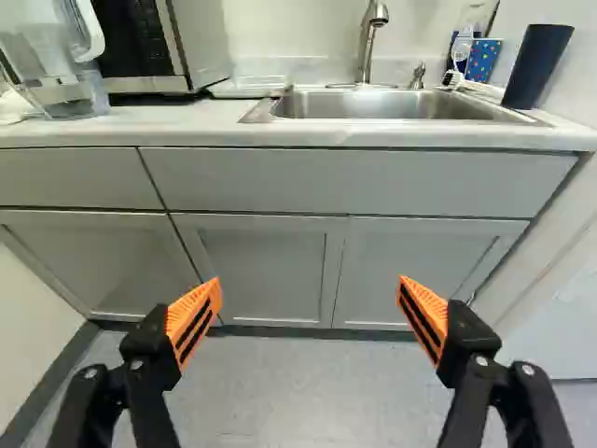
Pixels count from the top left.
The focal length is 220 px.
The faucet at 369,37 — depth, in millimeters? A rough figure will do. approx. 680 millimetres
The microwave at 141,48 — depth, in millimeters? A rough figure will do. approx. 508 millimetres
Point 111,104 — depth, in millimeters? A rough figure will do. approx. 599 millimetres
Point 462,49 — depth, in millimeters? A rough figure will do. approx. 730 millimetres
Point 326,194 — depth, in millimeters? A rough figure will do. approx. 506 millimetres
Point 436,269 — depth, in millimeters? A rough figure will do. approx. 647 millimetres
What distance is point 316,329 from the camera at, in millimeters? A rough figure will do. approx. 950 millimetres
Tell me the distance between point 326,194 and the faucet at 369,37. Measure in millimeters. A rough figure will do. approx. 566 millimetres
